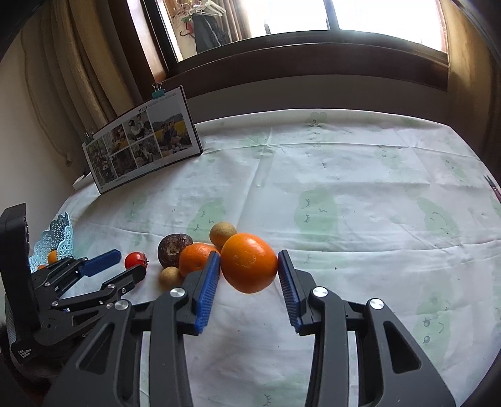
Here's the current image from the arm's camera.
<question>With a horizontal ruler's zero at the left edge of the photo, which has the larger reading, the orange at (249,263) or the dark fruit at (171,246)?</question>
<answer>The orange.</answer>
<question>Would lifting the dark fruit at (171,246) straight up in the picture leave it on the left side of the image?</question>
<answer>Yes.</answer>
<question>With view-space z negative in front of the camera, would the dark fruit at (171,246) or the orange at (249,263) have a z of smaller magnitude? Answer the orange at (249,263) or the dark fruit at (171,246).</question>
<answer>The orange.</answer>
